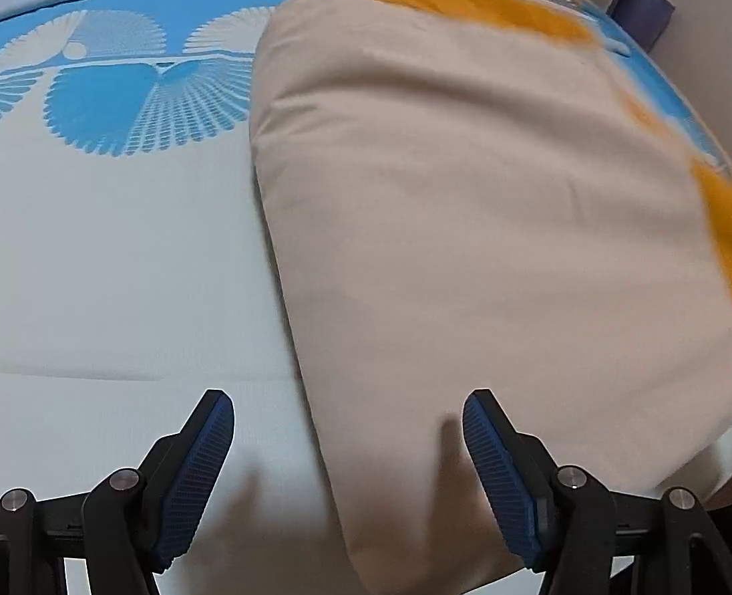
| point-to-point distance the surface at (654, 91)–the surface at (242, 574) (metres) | 1.162 |
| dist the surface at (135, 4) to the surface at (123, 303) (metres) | 0.477 |
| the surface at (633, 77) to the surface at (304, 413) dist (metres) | 1.046 |
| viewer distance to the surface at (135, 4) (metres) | 0.400 |
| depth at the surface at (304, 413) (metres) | 0.228 |
